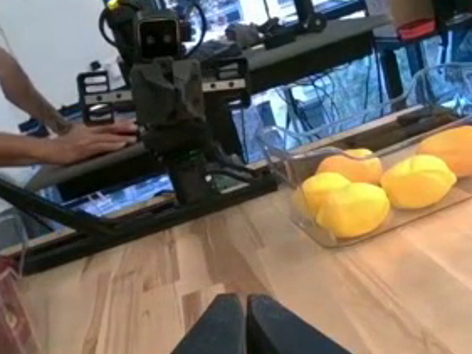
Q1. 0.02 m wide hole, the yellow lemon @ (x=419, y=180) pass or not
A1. no

